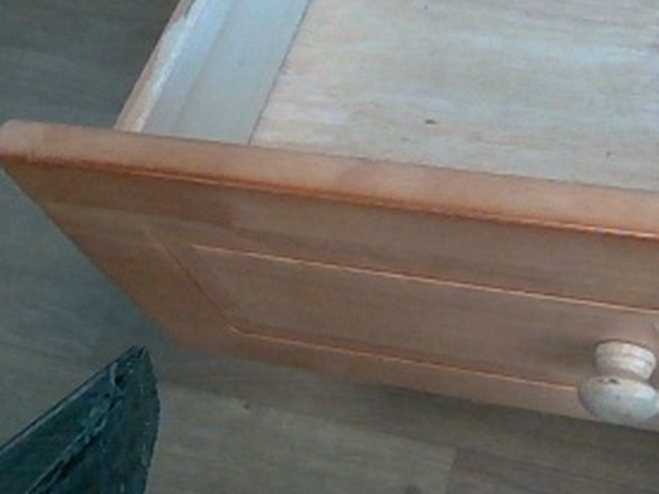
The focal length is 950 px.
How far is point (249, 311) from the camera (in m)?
0.34
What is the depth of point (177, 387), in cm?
67.9
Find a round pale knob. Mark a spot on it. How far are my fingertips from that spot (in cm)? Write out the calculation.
Where the fingertips would meet: pixel (524, 373), depth ≈ 10.0 cm
Round pale knob: pixel (617, 397), depth ≈ 27.0 cm
Ahead = object depth - fingertip depth = 27.0 - 10.0 = 17.0 cm
Right of the fingertips ≈ 4.0 cm
Down from the fingertips ≈ 4.5 cm
Total distance = sqrt(ahead^2 + right^2 + down^2) = sqrt(17.0^2 + 4.0^2 + 4.5^2) = 18.0 cm
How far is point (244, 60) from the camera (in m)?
0.38
